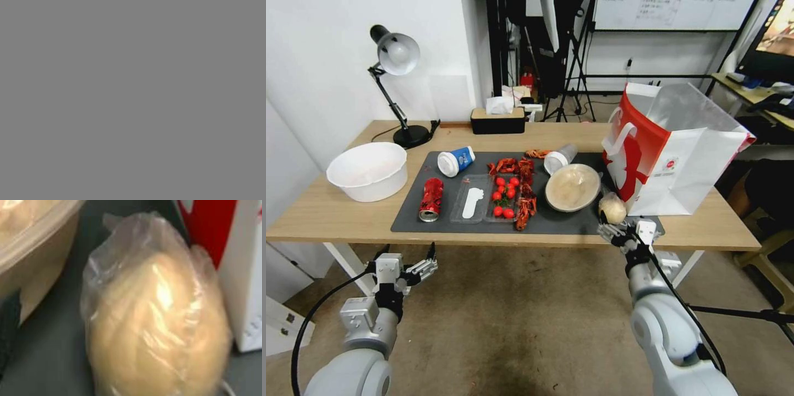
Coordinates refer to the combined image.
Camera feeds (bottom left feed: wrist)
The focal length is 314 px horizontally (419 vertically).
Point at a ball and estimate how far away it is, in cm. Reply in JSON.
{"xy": [158, 332], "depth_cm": 14.5}
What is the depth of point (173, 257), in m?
0.158
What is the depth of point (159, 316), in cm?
14.6
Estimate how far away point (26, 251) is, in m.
0.167
